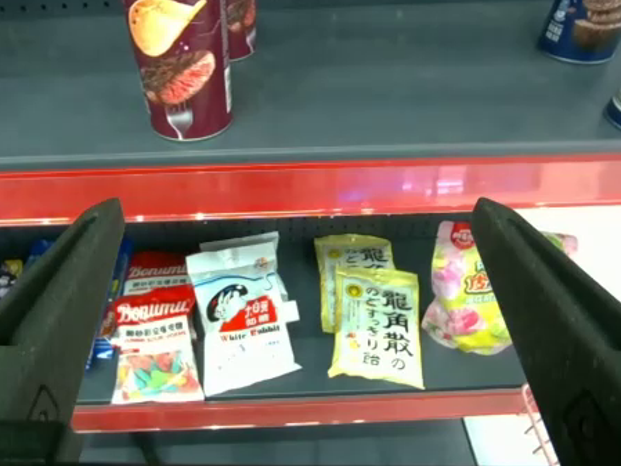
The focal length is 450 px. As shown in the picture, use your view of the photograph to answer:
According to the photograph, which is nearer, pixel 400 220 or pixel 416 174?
pixel 416 174

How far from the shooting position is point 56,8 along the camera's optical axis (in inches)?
19.78

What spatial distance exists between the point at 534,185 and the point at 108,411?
588 mm

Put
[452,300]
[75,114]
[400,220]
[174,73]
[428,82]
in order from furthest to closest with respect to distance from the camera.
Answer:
1. [400,220]
2. [452,300]
3. [428,82]
4. [75,114]
5. [174,73]

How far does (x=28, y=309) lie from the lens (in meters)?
0.082

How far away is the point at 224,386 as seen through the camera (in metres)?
0.634

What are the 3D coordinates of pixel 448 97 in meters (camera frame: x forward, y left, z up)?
(0.402, -0.116, 0.116)

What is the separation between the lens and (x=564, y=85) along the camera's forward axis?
0.429m

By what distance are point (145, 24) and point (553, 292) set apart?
0.275 metres

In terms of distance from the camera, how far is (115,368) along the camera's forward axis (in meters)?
0.639

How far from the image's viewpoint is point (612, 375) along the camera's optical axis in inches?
3.15

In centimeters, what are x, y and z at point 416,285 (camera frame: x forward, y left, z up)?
(76.1, -16.9, -8.6)

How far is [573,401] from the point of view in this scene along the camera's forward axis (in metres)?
0.090

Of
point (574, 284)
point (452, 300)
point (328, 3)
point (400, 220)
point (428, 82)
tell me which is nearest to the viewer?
point (574, 284)

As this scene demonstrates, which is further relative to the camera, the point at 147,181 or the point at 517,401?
the point at 517,401

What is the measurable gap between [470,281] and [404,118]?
1.120 ft

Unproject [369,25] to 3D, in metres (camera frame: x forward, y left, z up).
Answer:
(0.508, -0.064, 0.229)

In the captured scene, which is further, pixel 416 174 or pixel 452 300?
pixel 452 300

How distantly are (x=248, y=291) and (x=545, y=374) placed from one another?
61.5 cm

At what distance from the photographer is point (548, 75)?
0.441m

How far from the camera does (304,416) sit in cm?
65.3

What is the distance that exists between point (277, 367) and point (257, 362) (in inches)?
1.12

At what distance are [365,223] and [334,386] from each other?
30.8cm
